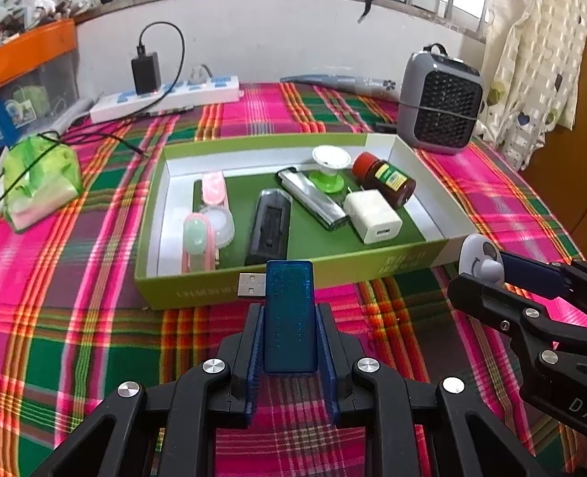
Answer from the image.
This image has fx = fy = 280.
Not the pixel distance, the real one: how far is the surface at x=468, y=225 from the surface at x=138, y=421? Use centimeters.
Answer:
23.9 centimetres.
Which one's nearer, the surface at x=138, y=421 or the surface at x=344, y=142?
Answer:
The surface at x=138, y=421.
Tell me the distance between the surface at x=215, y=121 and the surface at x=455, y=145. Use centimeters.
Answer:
32.7 centimetres.
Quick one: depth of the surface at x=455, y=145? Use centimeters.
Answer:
32.4 centimetres.
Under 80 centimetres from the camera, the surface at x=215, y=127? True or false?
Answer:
True.
